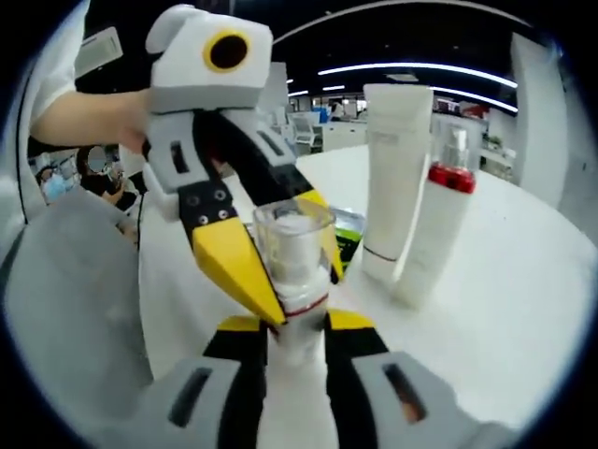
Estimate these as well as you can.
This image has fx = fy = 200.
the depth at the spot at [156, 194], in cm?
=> It's about 7 centimeters away.
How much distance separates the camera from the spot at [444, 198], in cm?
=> I'd estimate 10 centimeters.
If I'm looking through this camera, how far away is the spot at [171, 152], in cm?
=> About 8 centimeters from the camera.
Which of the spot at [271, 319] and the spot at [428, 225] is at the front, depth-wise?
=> The spot at [271, 319], I think.
